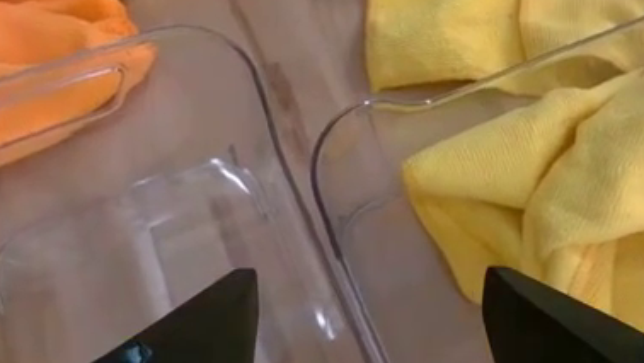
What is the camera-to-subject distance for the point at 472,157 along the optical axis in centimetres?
25.5

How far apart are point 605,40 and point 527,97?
0.06 meters

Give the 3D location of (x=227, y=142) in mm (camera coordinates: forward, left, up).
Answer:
(310, 52, 21)

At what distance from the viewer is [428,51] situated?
0.30 m

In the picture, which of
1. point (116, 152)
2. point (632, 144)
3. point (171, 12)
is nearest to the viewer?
point (632, 144)

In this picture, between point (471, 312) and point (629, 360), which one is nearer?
point (629, 360)

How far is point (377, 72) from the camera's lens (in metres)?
0.31

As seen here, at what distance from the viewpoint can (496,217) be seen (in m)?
0.27

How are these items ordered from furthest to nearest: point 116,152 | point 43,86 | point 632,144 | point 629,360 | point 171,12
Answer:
point 171,12, point 116,152, point 43,86, point 632,144, point 629,360

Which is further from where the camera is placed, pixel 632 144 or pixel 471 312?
pixel 471 312

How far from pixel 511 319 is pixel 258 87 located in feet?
0.82

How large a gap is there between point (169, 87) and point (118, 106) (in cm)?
3.0

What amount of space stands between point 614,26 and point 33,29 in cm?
32.3

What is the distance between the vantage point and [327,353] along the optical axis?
276 millimetres

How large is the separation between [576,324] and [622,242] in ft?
0.66

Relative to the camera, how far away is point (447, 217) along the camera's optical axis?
0.28 metres

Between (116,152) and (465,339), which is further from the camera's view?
(116,152)

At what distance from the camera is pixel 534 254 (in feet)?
0.81

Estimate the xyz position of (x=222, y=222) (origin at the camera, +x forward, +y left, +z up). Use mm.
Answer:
(296, 53, -22)

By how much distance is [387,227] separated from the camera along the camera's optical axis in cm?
29.6

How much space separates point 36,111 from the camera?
28.1 centimetres

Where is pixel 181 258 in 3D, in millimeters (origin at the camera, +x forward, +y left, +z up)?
(289, 73, -40)

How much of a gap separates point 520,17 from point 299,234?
18.3 centimetres
